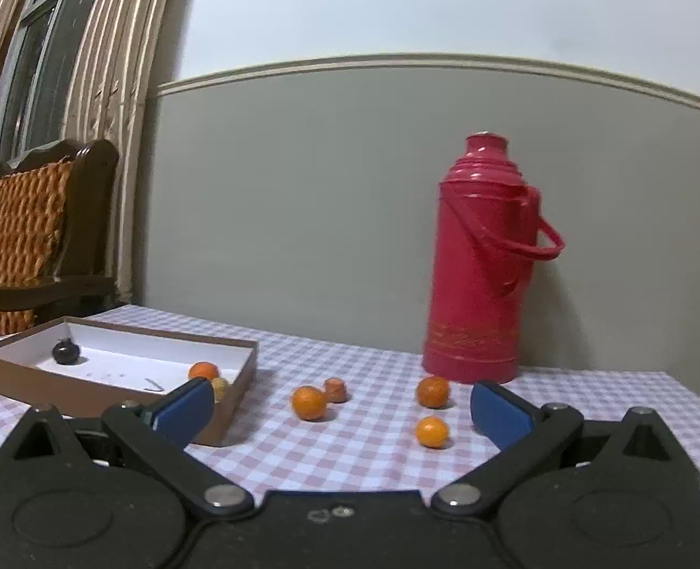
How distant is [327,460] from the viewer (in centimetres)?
33.2

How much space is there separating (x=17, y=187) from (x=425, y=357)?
1.16 m

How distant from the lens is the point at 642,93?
556mm

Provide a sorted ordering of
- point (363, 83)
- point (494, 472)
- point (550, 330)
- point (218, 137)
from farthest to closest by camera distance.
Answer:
point (218, 137)
point (363, 83)
point (550, 330)
point (494, 472)

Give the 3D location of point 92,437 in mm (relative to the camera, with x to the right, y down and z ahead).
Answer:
(-62, 37, 75)

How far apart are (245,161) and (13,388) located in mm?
637

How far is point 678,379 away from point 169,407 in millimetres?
863

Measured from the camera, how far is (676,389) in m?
0.49

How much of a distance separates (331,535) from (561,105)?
0.78 meters

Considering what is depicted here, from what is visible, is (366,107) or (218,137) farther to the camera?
(218,137)

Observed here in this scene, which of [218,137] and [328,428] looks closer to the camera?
[328,428]

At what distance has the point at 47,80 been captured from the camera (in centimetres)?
121.1

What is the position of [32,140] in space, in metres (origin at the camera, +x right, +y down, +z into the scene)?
(-1.377, -0.629, 1.229)

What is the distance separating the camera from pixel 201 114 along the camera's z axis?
0.83 m

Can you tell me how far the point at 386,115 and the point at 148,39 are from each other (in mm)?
680

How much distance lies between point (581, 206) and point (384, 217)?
370 mm

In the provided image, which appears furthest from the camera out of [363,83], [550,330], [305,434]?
[363,83]

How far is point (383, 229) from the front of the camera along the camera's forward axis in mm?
730

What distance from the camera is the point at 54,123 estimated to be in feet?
4.17

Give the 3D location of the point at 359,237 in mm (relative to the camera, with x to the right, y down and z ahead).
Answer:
(19, -89, 744)

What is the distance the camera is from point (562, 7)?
1.976 feet

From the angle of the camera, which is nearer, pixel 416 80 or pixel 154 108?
pixel 416 80

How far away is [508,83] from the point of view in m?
0.64
